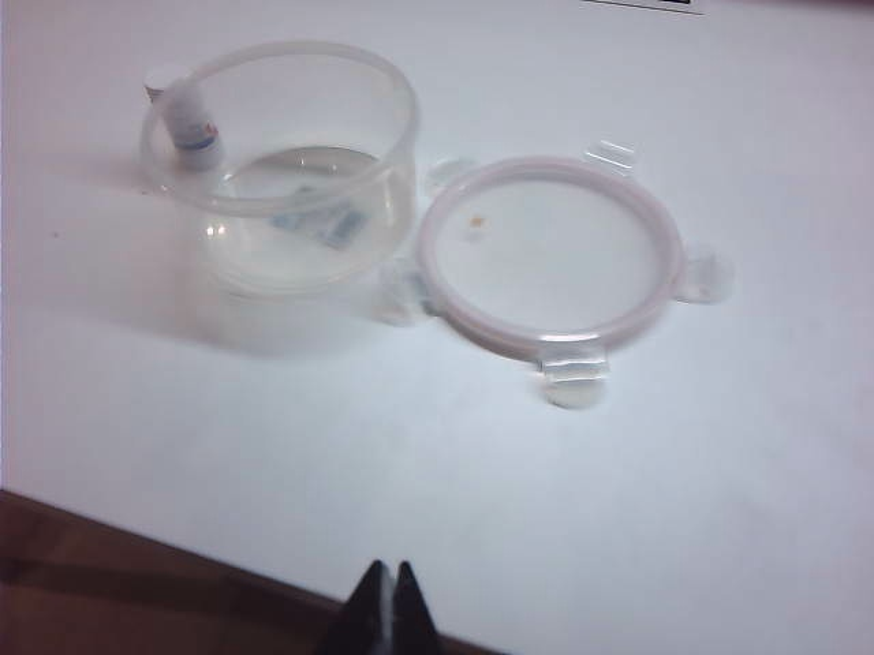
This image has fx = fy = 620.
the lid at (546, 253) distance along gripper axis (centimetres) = 28
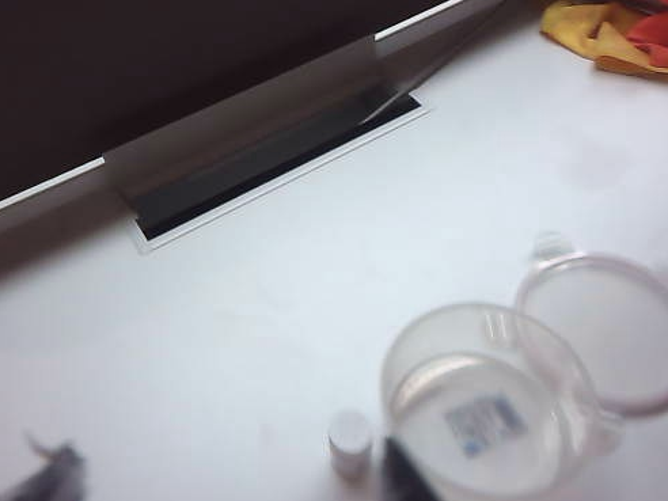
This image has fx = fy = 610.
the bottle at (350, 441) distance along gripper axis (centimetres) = 25
